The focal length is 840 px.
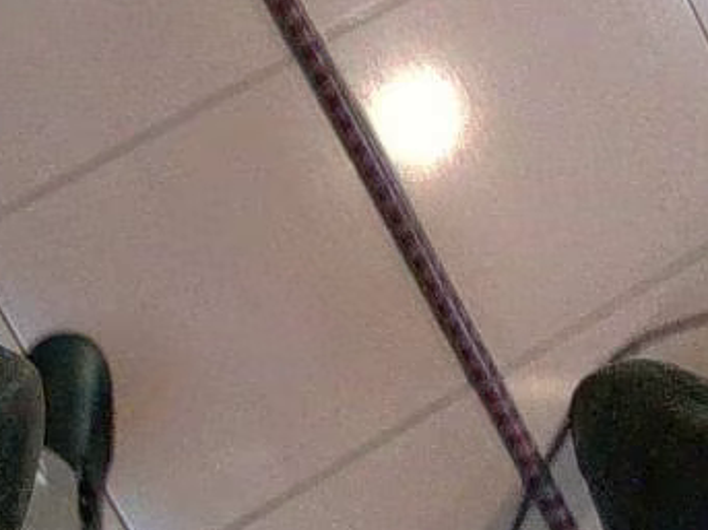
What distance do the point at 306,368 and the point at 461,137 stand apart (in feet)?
0.744

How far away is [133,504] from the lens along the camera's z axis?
2.069 feet

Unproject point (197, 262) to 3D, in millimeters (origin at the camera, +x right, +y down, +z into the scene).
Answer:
(-124, -2, 644)

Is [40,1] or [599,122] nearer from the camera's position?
[40,1]

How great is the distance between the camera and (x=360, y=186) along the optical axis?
2.240 feet

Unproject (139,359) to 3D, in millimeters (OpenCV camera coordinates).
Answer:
(-168, 74, 632)

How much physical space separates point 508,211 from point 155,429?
13.32 inches

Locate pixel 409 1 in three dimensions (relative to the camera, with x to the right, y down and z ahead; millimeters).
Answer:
(41, -210, 696)

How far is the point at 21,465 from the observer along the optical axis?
83mm

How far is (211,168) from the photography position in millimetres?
650

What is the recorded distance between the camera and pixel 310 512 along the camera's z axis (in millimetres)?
669

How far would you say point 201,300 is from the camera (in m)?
0.643

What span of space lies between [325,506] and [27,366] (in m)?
0.612

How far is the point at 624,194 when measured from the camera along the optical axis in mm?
744

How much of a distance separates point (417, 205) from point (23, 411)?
2.054ft

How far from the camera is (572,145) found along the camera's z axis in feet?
2.403

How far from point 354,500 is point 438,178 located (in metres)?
0.272

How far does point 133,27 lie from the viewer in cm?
62.8

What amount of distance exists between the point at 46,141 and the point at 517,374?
427 millimetres

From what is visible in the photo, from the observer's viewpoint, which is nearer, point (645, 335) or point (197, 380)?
point (197, 380)

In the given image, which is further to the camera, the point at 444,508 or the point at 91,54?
the point at 444,508
